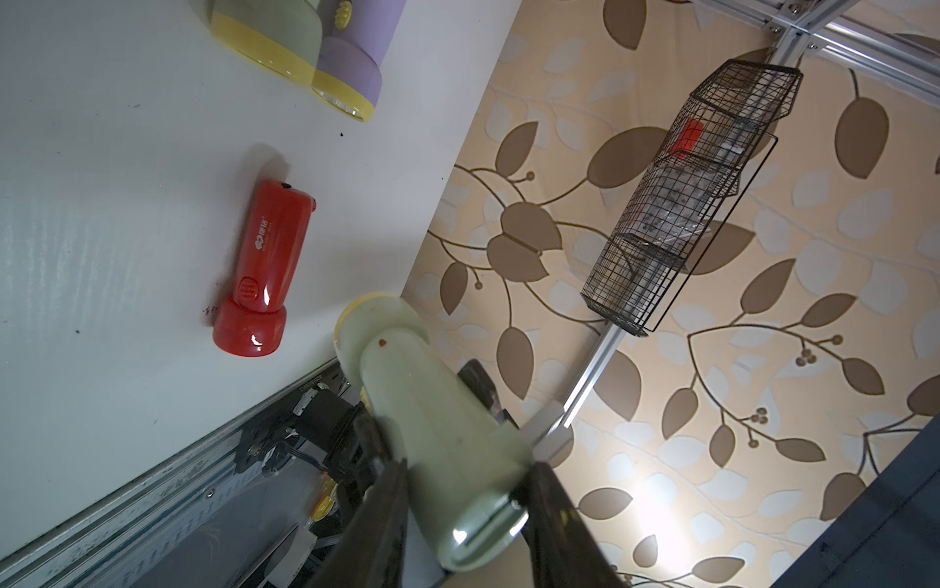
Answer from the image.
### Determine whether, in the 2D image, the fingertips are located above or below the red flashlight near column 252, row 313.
below

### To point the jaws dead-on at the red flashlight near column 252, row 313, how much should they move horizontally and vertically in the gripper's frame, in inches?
6.3 left; 1.3 down

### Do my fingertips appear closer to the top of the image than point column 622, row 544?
yes

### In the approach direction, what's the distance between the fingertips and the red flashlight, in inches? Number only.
5.8

